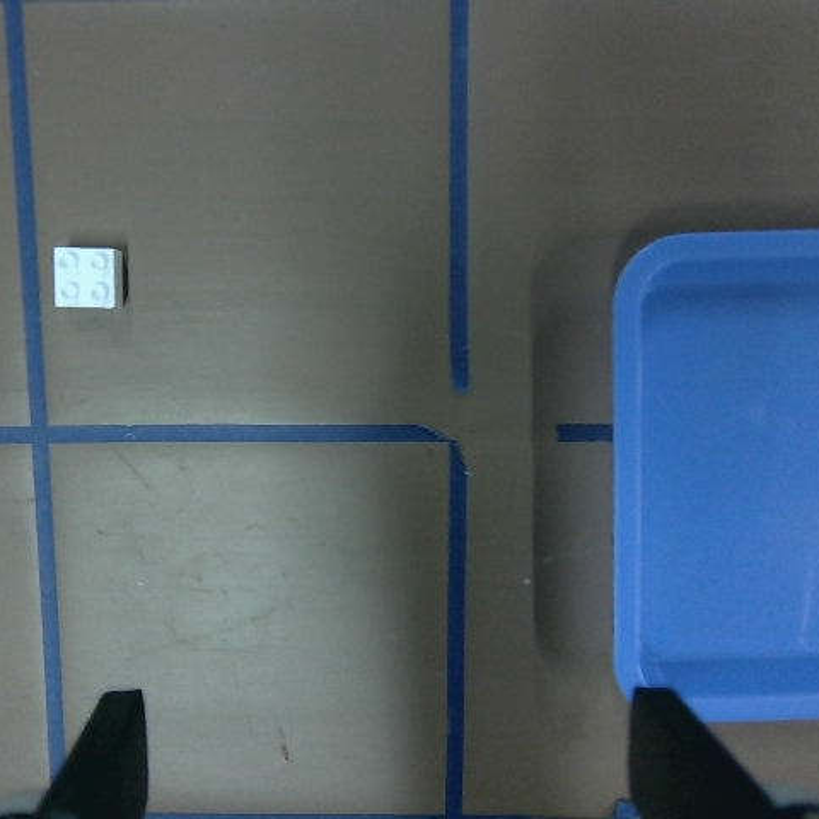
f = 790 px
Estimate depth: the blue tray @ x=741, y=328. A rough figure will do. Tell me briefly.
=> The blue tray @ x=741, y=328 has a depth from the camera of 45 centimetres.
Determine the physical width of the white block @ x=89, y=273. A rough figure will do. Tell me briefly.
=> The estimated width of the white block @ x=89, y=273 is 4 centimetres.
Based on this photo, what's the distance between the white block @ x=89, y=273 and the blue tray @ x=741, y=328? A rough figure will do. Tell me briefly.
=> Straight-line distance, the white block @ x=89, y=273 to the blue tray @ x=741, y=328: 37 centimetres.
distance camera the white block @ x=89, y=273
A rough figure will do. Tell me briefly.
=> The range from the camera to the white block @ x=89, y=273 is 43 centimetres.
